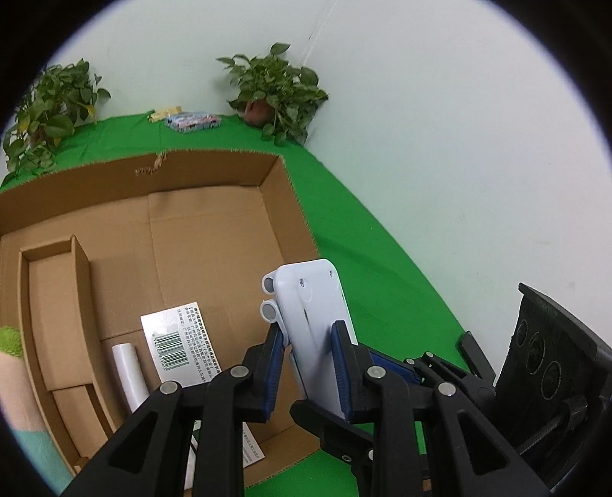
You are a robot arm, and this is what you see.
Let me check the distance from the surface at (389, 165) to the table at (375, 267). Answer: Somewhere around 33.1cm.
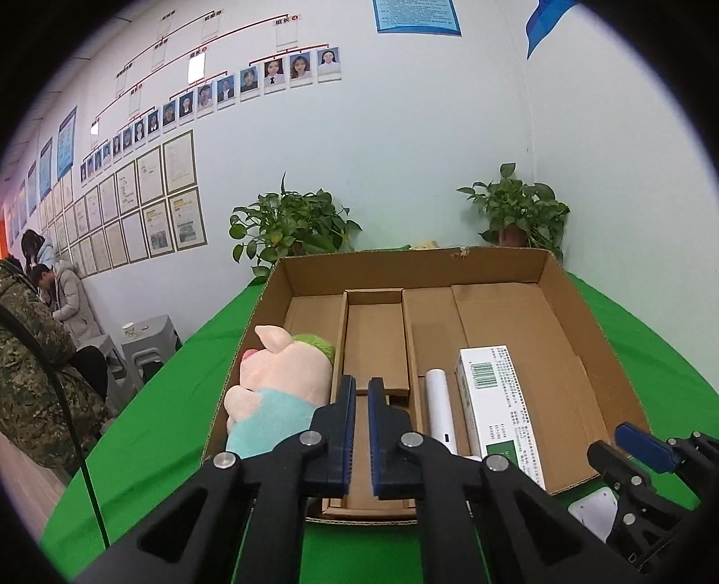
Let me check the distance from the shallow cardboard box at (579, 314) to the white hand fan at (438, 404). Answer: Somewhere around 25.1cm.
